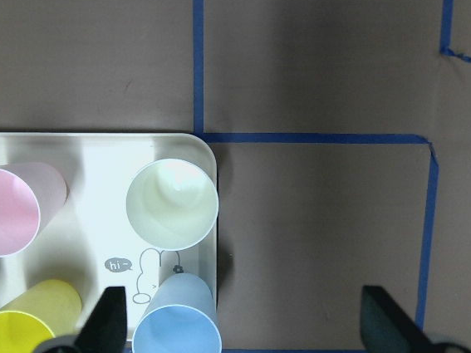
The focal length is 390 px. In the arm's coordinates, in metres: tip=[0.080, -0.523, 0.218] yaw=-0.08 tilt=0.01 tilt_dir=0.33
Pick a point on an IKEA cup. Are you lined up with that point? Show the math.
IKEA cup: pixel (179, 320)
Spot straight below the gripper: (229, 186)
Offset right in the picture ≈ -0.056 m
Offset up in the picture ≈ -0.142 m
Picture right, in the arm's axes = (cos(yaw), sin(yaw)) = (cos(-0.08), sin(-0.08)) = (0.997, -0.080)
Picture up, in the arm's axes = (-sin(yaw), cos(yaw)) = (0.080, 0.997)
Move = offset right * picture right + offset up * picture up = -0.056 * (0.997, -0.080) + (-0.142) * (0.080, 0.997) = (-0.067, -0.137) m
Target = tip + move = (0.080, -0.523) + (-0.067, -0.137) = (0.013, -0.660) m
Distance to move = sqrt((-0.067)^2 + (-0.137)^2) = 0.153 m
Lined up (within 0.02 m)? 0.153 >= 0.02, so no
